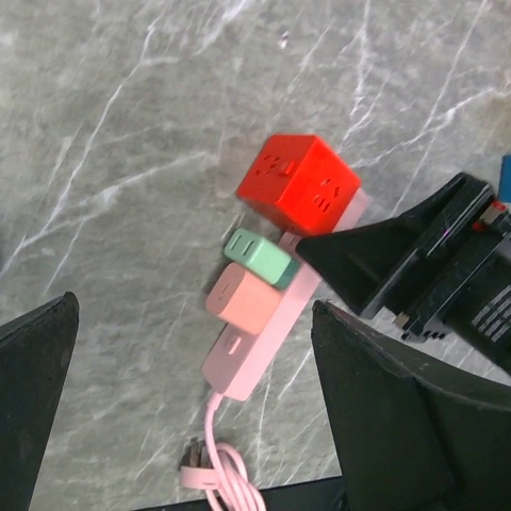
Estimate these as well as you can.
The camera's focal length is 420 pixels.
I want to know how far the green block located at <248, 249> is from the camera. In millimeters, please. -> 313
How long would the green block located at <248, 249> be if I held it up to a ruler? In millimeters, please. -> 56
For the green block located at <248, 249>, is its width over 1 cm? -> yes
